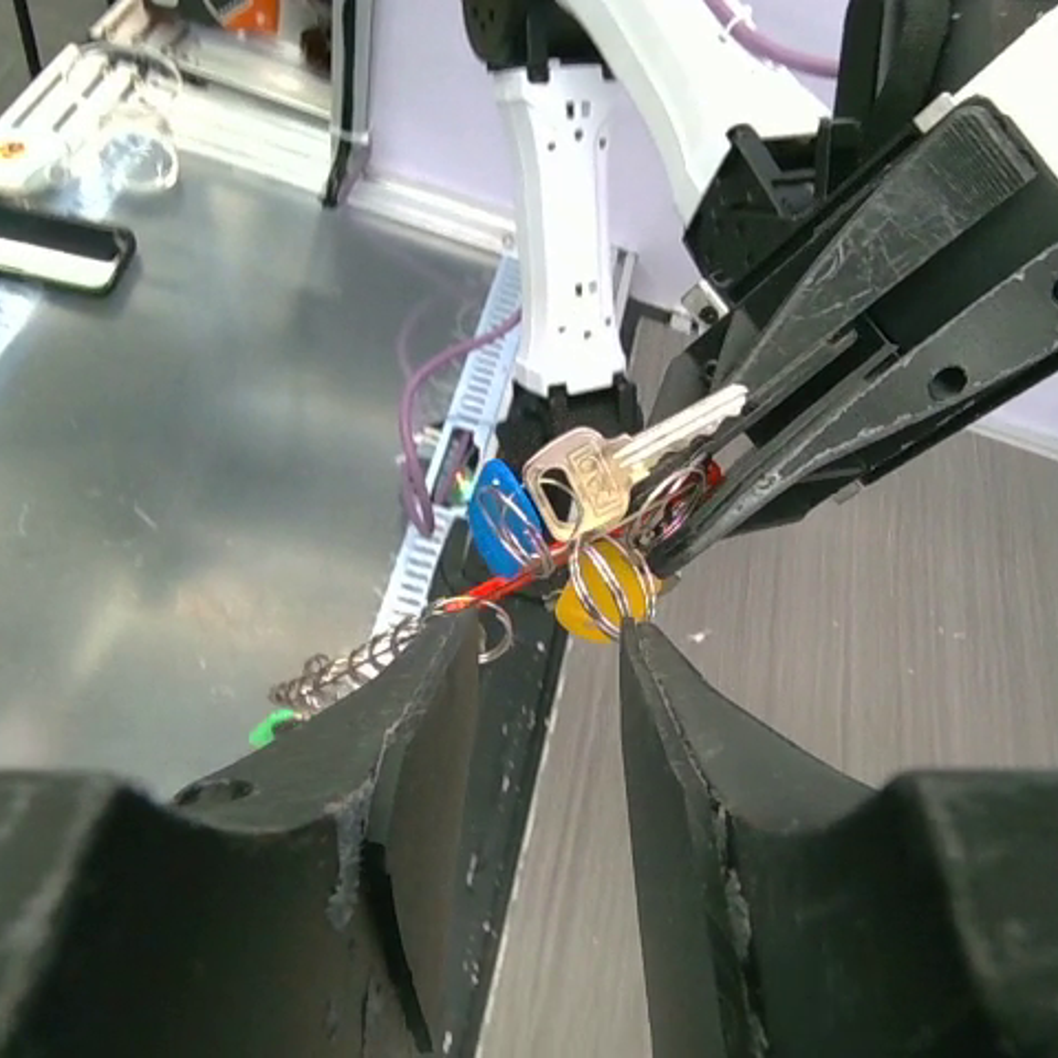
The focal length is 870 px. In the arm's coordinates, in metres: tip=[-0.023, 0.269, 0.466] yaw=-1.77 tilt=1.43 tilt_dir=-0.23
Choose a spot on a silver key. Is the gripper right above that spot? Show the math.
Silver key: at (598, 468)
Spot straight below the gripper: (386, 935)
Error right in the image ≈ 0.014 m
Error up in the image ≈ 0.046 m
Image right, in the arm's axes = (cos(yaw), sin(yaw)) = (cos(-1.77), sin(-1.77)) = (-0.198, -0.980)
Image up, in the arm's axes = (-sin(yaw), cos(yaw)) = (0.980, -0.198)
Move = error right · image right + error up · image up = 0.014 · (-0.198, -0.980) + 0.046 · (0.980, -0.198) = (0.042, -0.023) m
Goal = tip + move = (-0.023, 0.269) + (0.042, -0.023) = (0.019, 0.246) m
Distance to move = √(0.042² + (-0.023)²) = 0.048 m
Lined up (within 0.02 m)? 0.048 ≥ 0.02, so no
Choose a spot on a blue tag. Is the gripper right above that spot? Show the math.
Blue tag: at (516, 519)
Spot straight below the gripper: (386, 935)
Error right in the image ≈ 0.001 m
Error up in the image ≈ 0.043 m
Image right, in the arm's axes = (cos(yaw), sin(yaw)) = (cos(-1.77), sin(-1.77)) = (-0.198, -0.980)
Image up, in the arm's axes = (-sin(yaw), cos(yaw)) = (0.980, -0.198)
Move = error right · image right + error up · image up = 0.001 · (-0.198, -0.980) + 0.043 · (0.980, -0.198) = (0.042, -0.009) m
Goal = tip + move = (-0.023, 0.269) + (0.042, -0.009) = (0.019, 0.260) m
Distance to move = √(0.042² + (-0.009)²) = 0.043 m
Lined up (within 0.02 m)? 0.043 ≥ 0.02, so no
